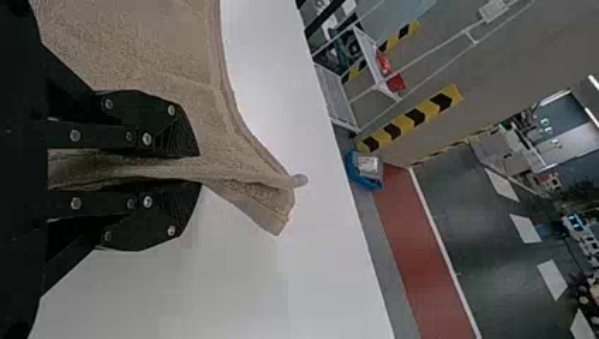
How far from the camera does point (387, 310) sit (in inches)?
69.69

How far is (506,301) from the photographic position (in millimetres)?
3272

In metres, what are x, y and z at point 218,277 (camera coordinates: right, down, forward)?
(-0.071, 0.091, 0.254)

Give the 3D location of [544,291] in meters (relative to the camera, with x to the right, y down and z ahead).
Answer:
(3.693, 1.897, 4.668)

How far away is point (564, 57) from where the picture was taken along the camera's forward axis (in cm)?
179.4

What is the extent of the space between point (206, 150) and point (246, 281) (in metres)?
0.124

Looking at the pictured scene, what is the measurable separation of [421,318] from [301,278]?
202.7 centimetres

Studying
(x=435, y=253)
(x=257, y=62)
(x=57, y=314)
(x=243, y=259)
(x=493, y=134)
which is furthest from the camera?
(x=493, y=134)

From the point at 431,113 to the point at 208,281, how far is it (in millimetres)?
2053

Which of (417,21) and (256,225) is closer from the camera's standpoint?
(256,225)

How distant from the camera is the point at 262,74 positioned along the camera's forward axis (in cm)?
43.9

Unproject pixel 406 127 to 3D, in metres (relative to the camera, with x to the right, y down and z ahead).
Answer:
(0.713, -0.283, 2.142)

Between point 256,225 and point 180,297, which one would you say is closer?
point 180,297

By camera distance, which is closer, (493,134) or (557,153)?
(493,134)

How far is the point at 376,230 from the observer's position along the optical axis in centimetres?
207.6

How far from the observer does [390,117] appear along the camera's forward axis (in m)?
2.190

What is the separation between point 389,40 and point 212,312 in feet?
8.006

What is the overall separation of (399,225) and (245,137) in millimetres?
2217

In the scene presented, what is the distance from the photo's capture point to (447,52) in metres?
1.960

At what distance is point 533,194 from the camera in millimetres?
9197

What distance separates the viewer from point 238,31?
0.447m

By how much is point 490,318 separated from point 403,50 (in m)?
2.498

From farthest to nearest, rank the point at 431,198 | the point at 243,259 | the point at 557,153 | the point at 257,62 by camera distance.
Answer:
the point at 557,153 > the point at 431,198 > the point at 257,62 > the point at 243,259
